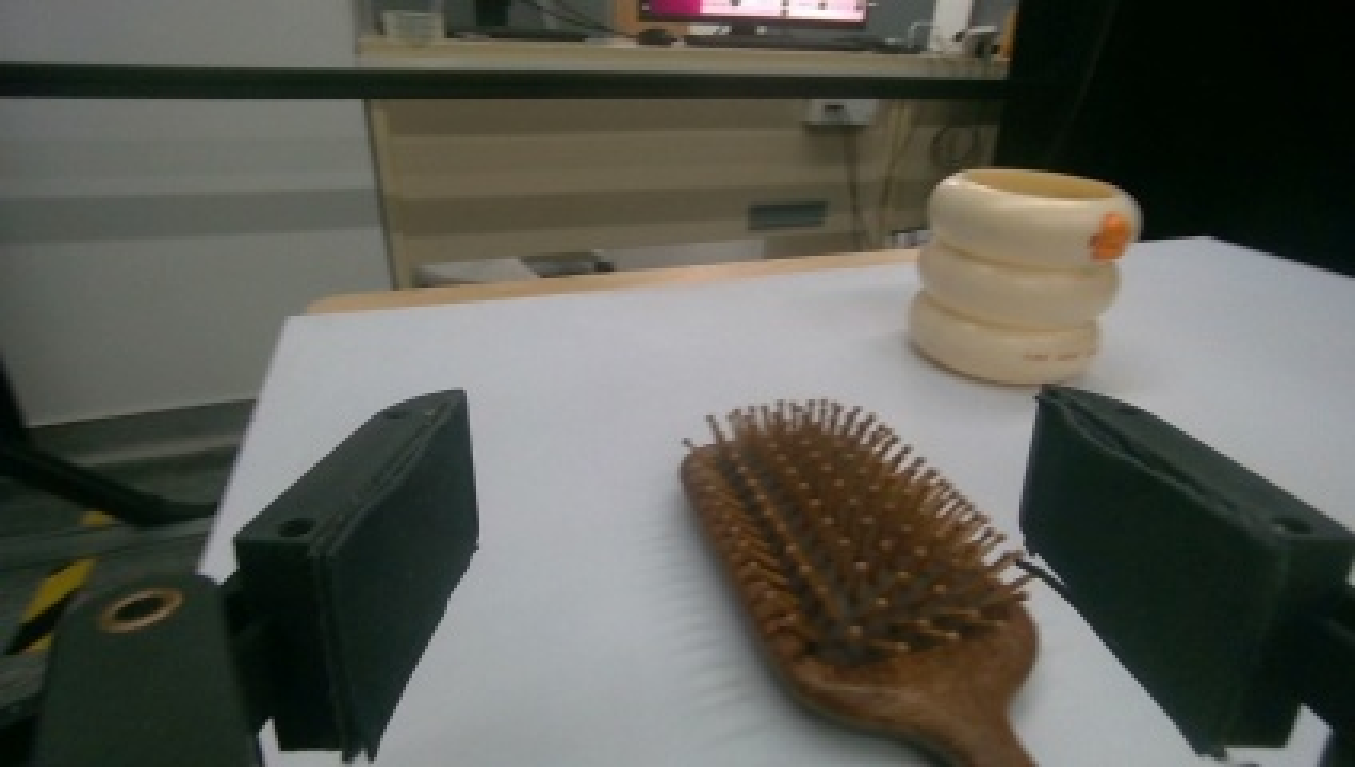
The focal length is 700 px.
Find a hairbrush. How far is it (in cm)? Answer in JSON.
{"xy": [858, 554], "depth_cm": 20.2}
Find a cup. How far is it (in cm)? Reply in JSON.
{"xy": [1021, 273], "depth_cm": 34.4}
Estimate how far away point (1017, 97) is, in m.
1.525
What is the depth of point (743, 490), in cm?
23.6
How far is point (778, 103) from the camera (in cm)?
153.4
